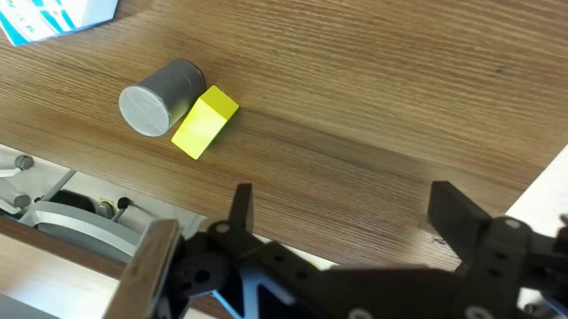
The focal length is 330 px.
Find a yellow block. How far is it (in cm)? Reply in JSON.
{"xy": [204, 126], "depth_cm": 27.3}
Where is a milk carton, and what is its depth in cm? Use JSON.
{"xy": [57, 19], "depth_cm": 24.3}
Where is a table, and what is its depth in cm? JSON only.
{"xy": [399, 89], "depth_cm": 24.3}
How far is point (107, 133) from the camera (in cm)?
34.9
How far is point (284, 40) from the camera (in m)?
0.247
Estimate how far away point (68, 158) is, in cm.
38.6
